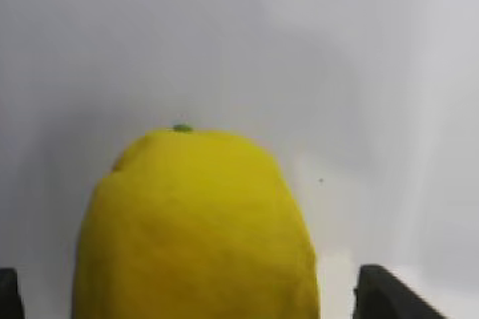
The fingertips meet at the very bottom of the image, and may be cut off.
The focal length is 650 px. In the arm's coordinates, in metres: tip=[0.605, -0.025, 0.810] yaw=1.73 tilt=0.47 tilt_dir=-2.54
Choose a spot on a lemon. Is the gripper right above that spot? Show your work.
Lemon: pixel (194, 306)
Spot straight below the gripper: (184, 312)
Offset right in the picture ≈ 0.005 m
Offset up in the picture ≈ 0.003 m
Picture right, in the arm's axes = (cos(yaw), sin(yaw)) = (cos(1.73), sin(1.73)) = (-0.159, 0.987)
Picture up, in the arm's axes = (-sin(yaw), cos(yaw)) = (-0.987, -0.159)
Move = offset right * picture right + offset up * picture up = 0.005 * (-0.159, 0.987) + 0.003 * (-0.987, -0.159) = (-0.004, 0.004) m
Target = tip + move = (0.605, -0.025) + (-0.004, 0.004) = (0.601, -0.021) m
Distance to move = sqrt((-0.004)^2 + 0.004^2) = 0.006 m
Lined up (within 0.02 m)? 0.006 < 0.02, so yes
